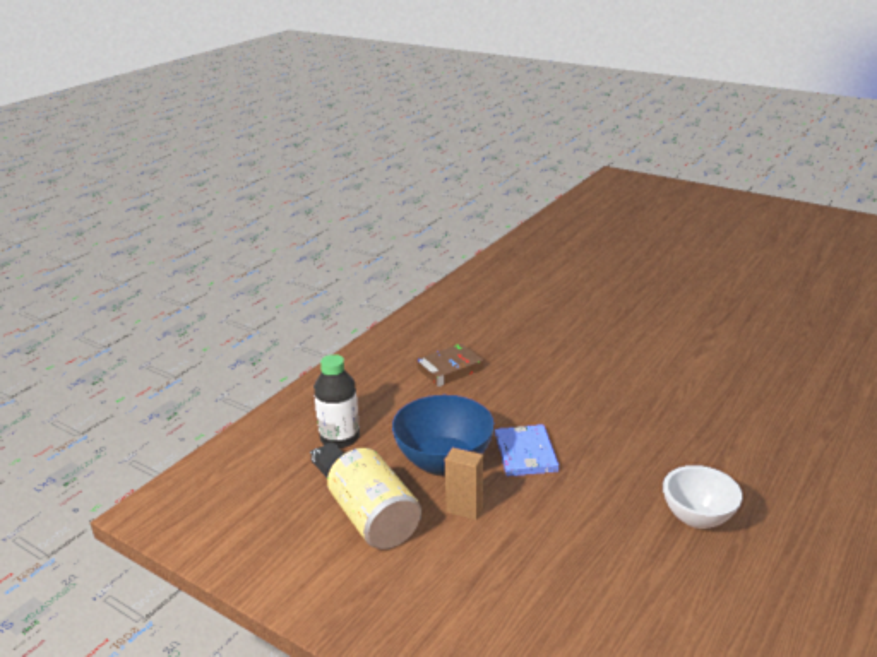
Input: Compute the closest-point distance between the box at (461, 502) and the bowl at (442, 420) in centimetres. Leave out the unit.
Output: 2
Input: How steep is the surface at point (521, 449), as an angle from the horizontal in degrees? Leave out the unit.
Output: 0
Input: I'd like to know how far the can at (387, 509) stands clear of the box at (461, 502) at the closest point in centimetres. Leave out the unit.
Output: 4
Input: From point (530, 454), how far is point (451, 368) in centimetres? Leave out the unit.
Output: 22
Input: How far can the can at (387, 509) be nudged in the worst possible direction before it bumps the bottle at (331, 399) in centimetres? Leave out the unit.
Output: 10
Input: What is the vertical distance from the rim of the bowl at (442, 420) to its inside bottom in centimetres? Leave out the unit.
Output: 5
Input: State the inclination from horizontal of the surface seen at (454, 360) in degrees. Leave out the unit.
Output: 2
